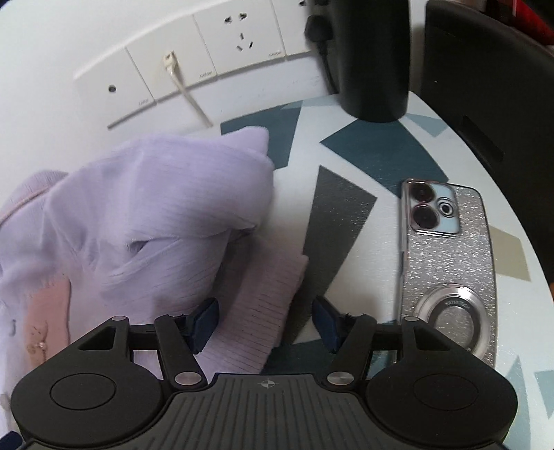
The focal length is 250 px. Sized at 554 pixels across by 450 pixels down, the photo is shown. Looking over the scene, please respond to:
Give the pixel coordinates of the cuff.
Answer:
(263, 298)

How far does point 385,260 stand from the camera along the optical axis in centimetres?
18.2

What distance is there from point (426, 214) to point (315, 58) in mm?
256

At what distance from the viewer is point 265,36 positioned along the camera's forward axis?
25.5cm

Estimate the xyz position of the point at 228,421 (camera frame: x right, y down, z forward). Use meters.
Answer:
(-0.007, 0.036, 0.043)

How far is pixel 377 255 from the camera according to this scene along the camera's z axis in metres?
0.187

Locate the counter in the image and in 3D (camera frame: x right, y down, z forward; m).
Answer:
(294, 194), at (0.030, -0.043, 0.237)

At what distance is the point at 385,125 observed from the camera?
26.1 centimetres

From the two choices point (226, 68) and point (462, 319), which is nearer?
point (462, 319)

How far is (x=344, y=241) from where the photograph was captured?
20.0 centimetres

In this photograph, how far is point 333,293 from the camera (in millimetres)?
181

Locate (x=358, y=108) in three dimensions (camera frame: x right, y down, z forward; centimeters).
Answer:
(11.5, -15.8, 26.7)

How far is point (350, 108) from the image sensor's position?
275 mm

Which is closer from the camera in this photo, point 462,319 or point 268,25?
point 462,319

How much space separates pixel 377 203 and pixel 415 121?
0.490 ft

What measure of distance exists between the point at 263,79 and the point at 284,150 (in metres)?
0.130

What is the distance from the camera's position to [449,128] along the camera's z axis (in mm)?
237

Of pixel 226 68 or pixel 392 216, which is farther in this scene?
pixel 226 68

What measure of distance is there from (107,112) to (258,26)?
242mm
